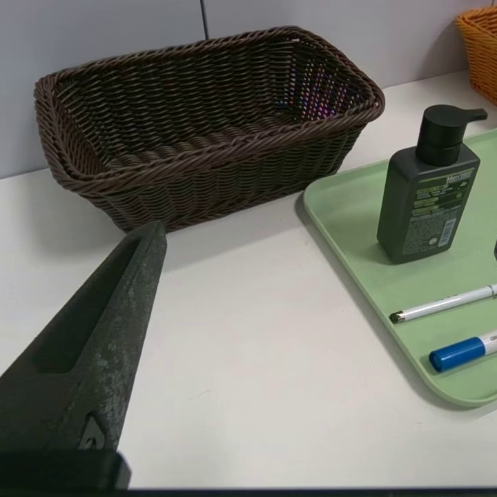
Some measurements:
with the blue cap at pixel [460, 353] as reference, is the dark pump bottle at pixel [433, 168] up or down in the image
up
Is the dark pump bottle at pixel [433, 168] less broad than 3.2 cm? True or false?
False
Toward which side of the image, left or right, must the blue cap at pixel [460, 353] move to be horizontally centred?
left
